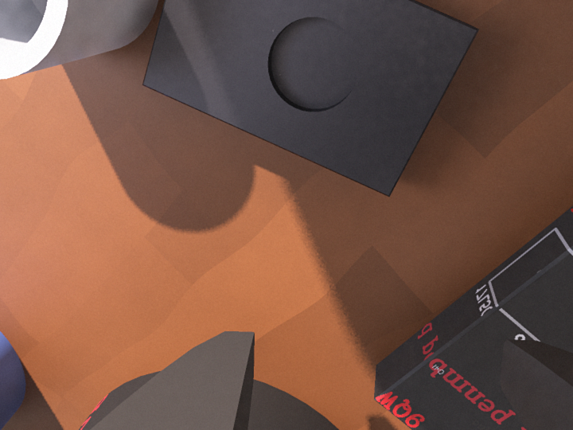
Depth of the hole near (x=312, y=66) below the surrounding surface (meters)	0.004
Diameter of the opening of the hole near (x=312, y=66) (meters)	0.023
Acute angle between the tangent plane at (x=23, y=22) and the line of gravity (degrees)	2
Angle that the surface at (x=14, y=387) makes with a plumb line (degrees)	3
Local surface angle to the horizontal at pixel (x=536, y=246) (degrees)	90
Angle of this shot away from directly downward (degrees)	25
